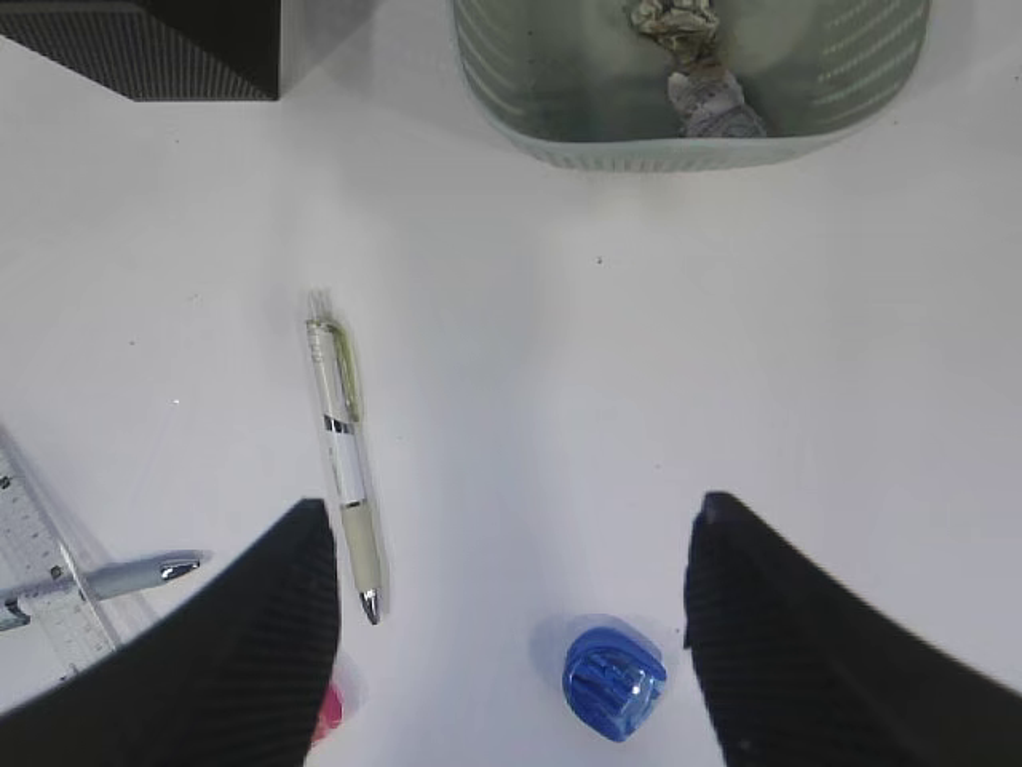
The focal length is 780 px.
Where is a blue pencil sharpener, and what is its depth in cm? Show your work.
Pixel: (615, 679)
Edges: (568, 652), (650, 710)
Size in pixels = sqrt((650 - 568)^2 + (710 - 652)^2) = 100 px
True size: about 4.1 cm
Distance = focal length * true size / size in pixels = 780 * 4.1 / 100 = 32.0 cm
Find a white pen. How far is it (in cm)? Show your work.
Pixel: (328, 342)
Edges: (322, 295), (376, 622)
Size in pixels = sqrt((376 - 322)^2 + (622 - 295)^2) = 331 px
True size: about 14.9 cm
Distance = focal length * true size / size in pixels = 780 * 14.9 / 331 = 35.1 cm
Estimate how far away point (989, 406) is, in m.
0.323
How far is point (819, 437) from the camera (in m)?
0.331
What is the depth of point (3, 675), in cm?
38.1
